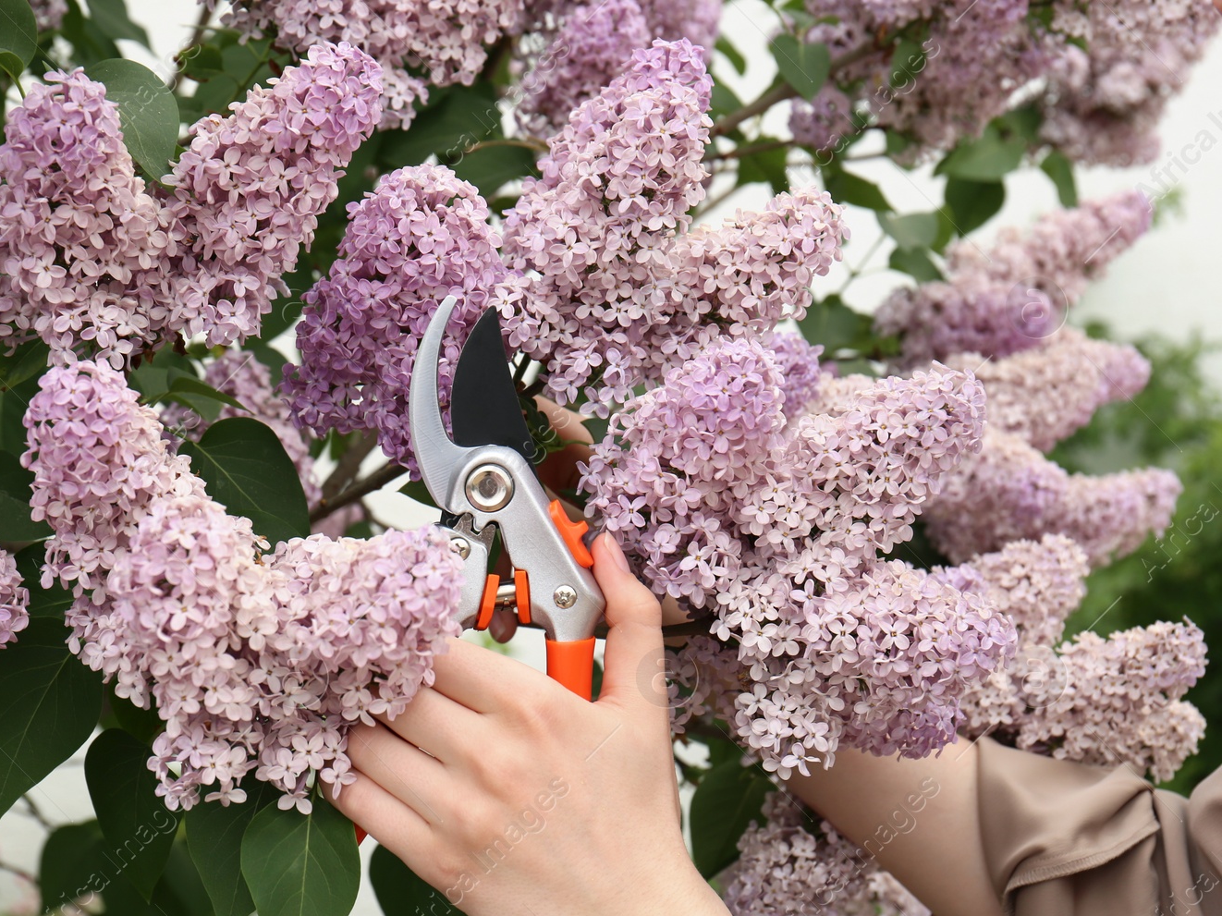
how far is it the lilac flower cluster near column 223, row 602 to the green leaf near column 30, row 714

I get 10.7 cm.

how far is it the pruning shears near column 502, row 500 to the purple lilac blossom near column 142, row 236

I get 12.8 cm.

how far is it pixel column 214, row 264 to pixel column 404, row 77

I get 13.2 cm.

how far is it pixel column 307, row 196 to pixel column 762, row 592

I get 17.4 cm.

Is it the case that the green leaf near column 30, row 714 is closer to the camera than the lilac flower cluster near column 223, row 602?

no

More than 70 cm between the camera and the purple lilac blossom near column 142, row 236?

no

